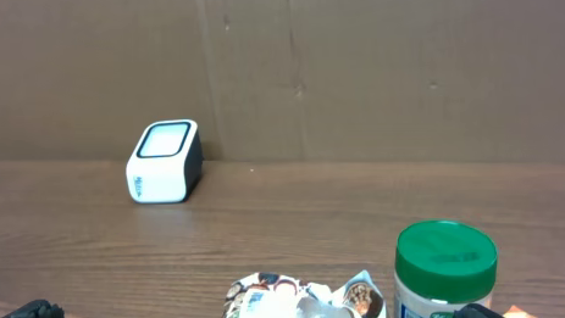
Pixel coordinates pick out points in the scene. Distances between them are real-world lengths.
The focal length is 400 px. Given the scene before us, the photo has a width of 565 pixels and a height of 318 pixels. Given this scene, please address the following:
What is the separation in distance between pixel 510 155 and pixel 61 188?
71.9 cm

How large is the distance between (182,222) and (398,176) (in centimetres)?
31.1

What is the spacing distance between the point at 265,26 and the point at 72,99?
42.7 cm

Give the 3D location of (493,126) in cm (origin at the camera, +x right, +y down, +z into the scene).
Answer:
(29.6, -4.6, 56.9)

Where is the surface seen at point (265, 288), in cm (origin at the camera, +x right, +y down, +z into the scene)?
(-1.5, 10.9, 32.8)

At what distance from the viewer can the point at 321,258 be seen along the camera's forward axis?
1.364 ft

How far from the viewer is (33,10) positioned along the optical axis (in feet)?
2.316

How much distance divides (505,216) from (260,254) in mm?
281

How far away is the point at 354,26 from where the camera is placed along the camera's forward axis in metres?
0.566

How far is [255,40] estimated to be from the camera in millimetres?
612

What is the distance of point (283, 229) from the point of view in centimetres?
47.7

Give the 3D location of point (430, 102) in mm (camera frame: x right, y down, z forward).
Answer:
(211, -80, 579)

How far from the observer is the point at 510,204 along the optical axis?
1.561 feet

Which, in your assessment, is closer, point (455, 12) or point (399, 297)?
point (399, 297)

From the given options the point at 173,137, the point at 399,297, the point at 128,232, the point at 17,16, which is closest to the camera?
the point at 399,297

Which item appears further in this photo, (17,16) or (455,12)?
(17,16)

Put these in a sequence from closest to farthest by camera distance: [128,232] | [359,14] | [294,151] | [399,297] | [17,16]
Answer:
[399,297], [128,232], [359,14], [294,151], [17,16]

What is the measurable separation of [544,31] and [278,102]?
364mm

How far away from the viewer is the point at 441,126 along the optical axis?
0.588 metres

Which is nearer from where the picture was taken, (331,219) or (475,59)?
(331,219)

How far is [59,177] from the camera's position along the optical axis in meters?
0.720

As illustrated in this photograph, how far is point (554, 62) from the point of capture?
52.0cm

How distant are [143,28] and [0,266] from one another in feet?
1.362
